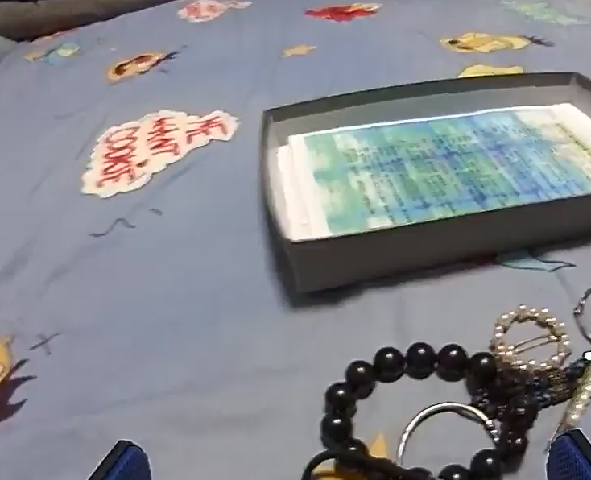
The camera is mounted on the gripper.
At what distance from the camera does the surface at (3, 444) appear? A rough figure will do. 213 millimetres.
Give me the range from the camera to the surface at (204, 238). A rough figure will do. 331 millimetres.
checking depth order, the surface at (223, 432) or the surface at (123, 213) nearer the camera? The surface at (223, 432).
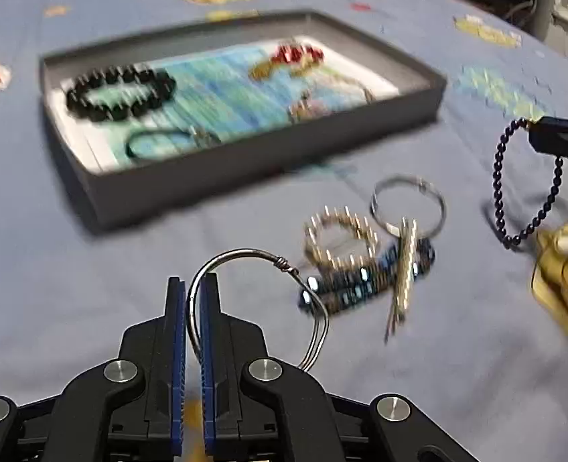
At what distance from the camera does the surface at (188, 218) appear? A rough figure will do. 214 millimetres.
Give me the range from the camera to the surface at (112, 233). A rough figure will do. 201 millimetres.
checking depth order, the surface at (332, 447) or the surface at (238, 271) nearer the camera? The surface at (332, 447).
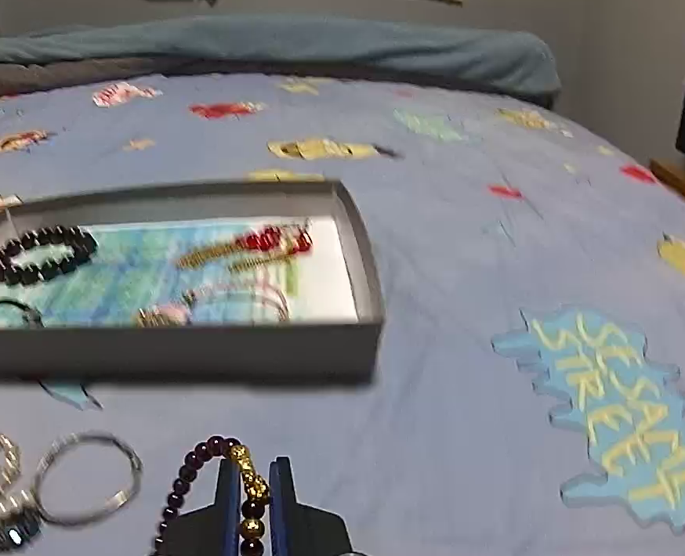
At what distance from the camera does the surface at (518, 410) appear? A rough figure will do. 227 millimetres.
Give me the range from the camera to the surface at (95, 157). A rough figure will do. 550 millimetres.
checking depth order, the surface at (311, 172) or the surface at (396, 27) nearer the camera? The surface at (311, 172).
